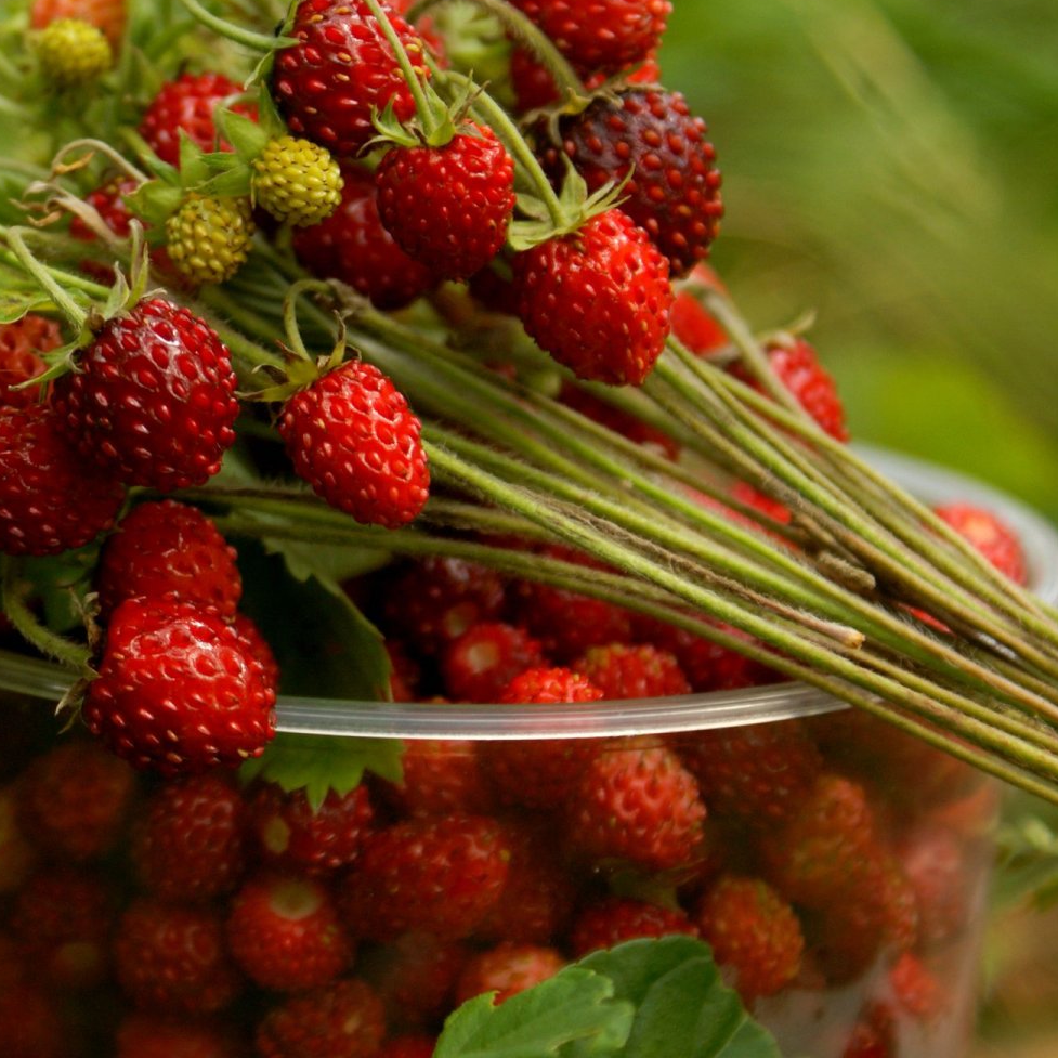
the red strawberry seen at (178,691) breadth ... 1.3 cm
the red strawberry seen at (178,691) depth ... 17.9 cm
